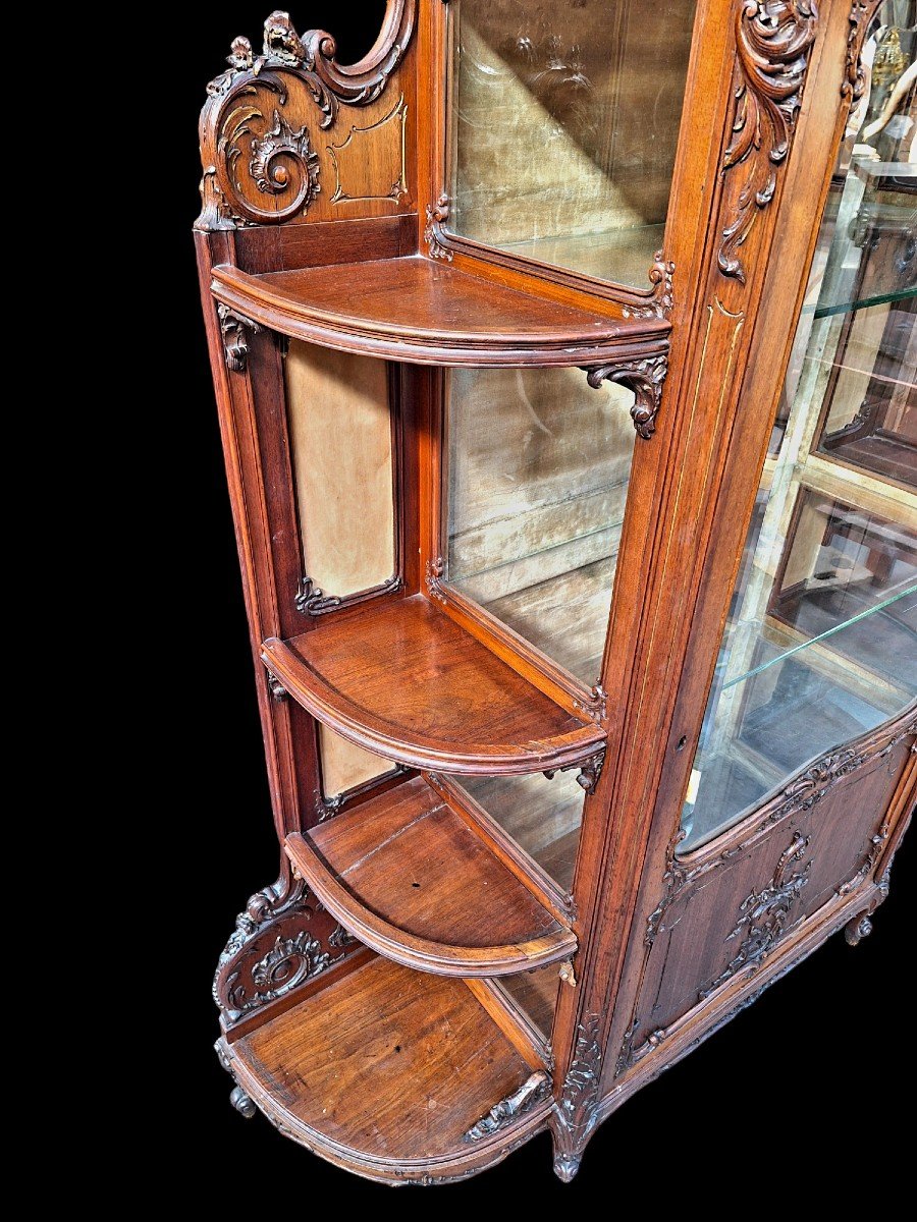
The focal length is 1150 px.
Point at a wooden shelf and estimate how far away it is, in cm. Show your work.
Location: (430, 314)
Opposite edges: (214, 288), (665, 343)
Size in pixels = sqrt((665 - 214)^2 + (343 - 288)^2) = 454 px
Physical size: about 43.3 cm
Distance = focal length * physical size / size in pixels = 1150 * 43.3 / 454 = 109.7 cm
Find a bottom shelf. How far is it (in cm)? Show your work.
Location: (392, 1075)
Opposite edges: (219, 1046), (549, 1102)
Size in pixels = sqrt((549 - 219)^2 + (1102 - 1046)^2) = 335 px
Physical size: about 47.2 cm
Distance = focal length * physical size / size in pixels = 1150 * 47.2 / 335 = 162.0 cm
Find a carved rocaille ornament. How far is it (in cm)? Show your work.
Location: (579, 1099)
Opposite edges: (563, 1181), (593, 1014)
Size in pixels = sqrt((593 - 563)^2 + (1181 - 1014)^2) = 170 px
Physical size: about 22.6 cm
Distance = focal length * physical size / size in pixels = 1150 * 22.6 / 170 = 152.9 cm
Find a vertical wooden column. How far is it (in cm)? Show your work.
Location: (253, 534)
Opposite edges: (214, 236), (287, 881)
Size in pixels = sqrt((287 - 214)^2 + (881 - 236)^2) = 649 px
Physical size: about 75.9 cm
Distance = focal length * physical size / size in pixels = 1150 * 75.9 / 649 = 134.5 cm
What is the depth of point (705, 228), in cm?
100.9
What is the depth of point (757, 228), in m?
1.004
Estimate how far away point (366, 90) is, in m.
1.224
